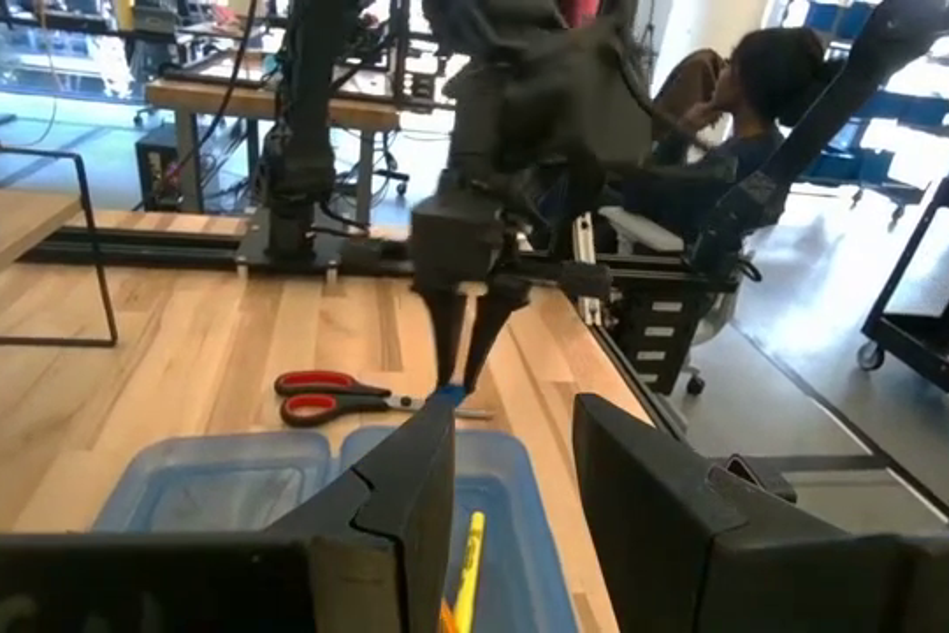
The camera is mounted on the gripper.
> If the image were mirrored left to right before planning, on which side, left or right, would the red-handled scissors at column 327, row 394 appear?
right
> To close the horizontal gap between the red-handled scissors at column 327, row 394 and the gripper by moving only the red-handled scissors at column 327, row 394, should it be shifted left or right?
right
